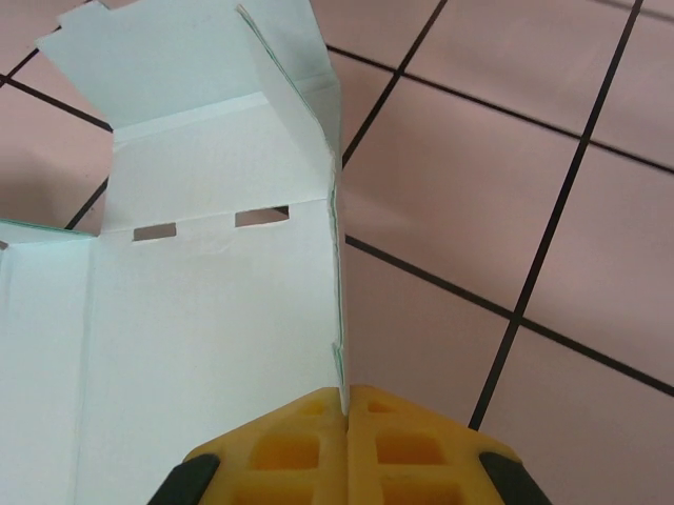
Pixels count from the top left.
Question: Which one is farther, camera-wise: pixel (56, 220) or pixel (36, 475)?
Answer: pixel (56, 220)

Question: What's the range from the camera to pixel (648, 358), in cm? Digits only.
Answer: 16.2

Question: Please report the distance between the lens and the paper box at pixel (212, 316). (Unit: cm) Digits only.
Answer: 13.3

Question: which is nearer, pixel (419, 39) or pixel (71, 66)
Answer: pixel (71, 66)

